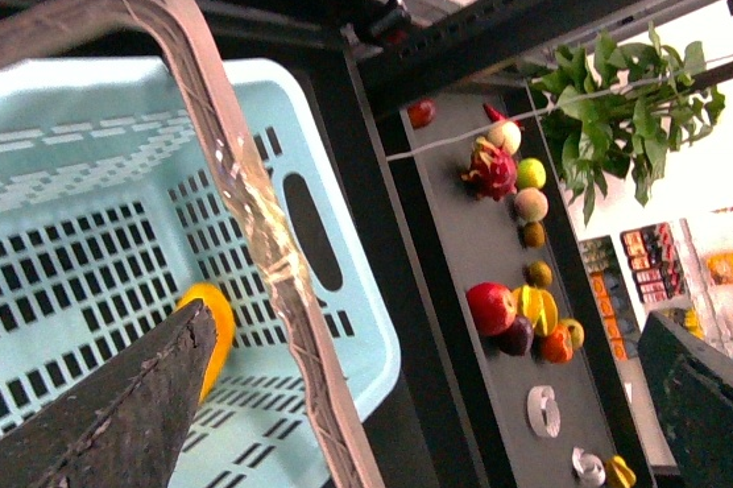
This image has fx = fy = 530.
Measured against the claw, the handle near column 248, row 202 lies left.
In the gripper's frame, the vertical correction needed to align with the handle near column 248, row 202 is 3.0cm down.
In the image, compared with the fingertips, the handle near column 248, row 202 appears higher.
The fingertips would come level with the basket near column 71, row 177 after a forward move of 29.1cm.
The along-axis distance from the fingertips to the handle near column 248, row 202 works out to 10.4cm.
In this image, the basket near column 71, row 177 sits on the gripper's left.
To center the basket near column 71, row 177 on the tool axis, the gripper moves 24.4cm left and 10.6cm down.
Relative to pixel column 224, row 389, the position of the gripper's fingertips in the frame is higher.
